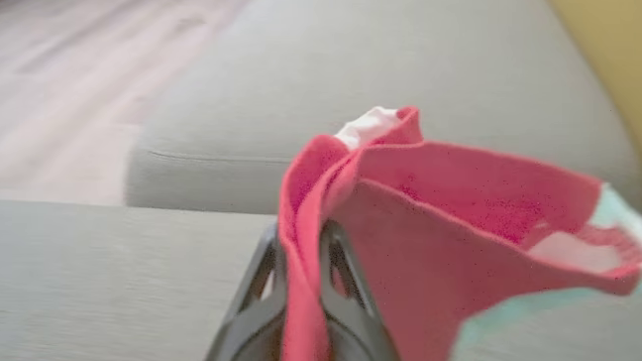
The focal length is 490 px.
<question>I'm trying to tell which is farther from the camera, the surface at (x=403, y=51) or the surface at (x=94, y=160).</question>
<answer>surface at (x=94, y=160)</answer>
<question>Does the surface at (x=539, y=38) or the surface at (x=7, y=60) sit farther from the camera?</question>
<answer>surface at (x=7, y=60)</answer>
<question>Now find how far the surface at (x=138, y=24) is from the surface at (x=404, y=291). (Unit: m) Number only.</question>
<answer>2.108</answer>
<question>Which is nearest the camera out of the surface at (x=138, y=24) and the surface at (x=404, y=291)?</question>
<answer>surface at (x=404, y=291)</answer>
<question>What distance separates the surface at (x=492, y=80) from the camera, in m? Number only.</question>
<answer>0.567</answer>
